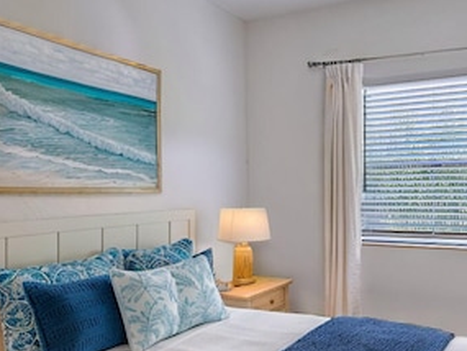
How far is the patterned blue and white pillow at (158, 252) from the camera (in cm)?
285.0
